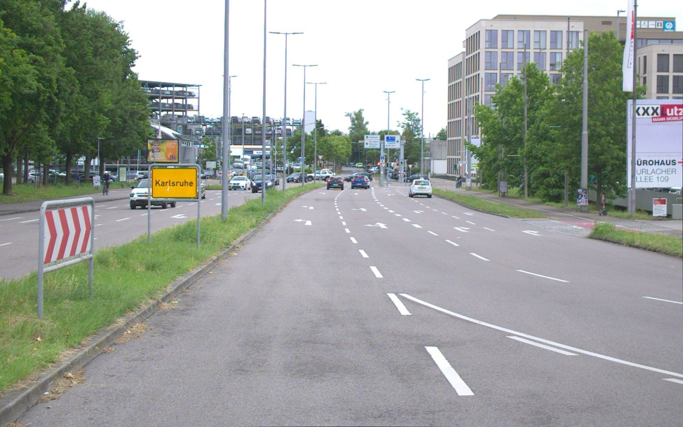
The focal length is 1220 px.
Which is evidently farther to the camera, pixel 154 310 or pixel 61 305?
pixel 154 310

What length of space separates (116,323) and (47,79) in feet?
176

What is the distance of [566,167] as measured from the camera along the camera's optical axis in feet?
232

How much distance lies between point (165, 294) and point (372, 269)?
28.2 feet

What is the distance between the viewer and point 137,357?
432 inches

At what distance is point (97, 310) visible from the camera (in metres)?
12.7

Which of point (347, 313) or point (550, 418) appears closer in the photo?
point (550, 418)

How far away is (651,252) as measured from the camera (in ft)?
110

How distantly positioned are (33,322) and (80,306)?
145 cm

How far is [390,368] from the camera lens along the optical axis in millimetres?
10603

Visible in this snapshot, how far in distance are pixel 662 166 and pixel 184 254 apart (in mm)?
41071

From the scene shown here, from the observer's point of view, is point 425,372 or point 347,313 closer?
point 425,372

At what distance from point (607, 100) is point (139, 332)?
57331 millimetres

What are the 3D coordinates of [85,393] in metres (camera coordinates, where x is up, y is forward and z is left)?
(-1.36, 9.09, 1.89)

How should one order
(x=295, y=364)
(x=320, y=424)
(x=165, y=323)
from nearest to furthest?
(x=320, y=424) < (x=295, y=364) < (x=165, y=323)

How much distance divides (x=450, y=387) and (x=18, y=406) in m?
3.43

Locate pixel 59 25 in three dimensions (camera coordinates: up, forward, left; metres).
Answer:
(10.36, 69.37, 15.94)

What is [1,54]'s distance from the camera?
193 feet

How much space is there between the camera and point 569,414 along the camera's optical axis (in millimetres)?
8631

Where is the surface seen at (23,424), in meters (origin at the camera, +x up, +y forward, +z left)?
(-1.36, 7.72, 2.00)

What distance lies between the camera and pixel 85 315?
1201 cm

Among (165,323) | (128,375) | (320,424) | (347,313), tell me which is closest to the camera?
(320,424)

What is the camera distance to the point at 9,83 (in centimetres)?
5912
